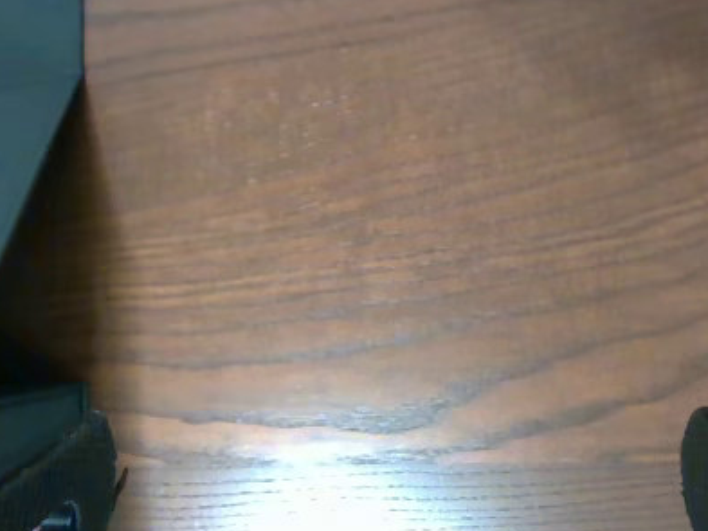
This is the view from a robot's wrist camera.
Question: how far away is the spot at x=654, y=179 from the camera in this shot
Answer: ~22.5 centimetres

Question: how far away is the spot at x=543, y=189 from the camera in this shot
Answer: ~23.9 centimetres

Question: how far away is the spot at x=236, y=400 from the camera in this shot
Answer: ~28.5 centimetres

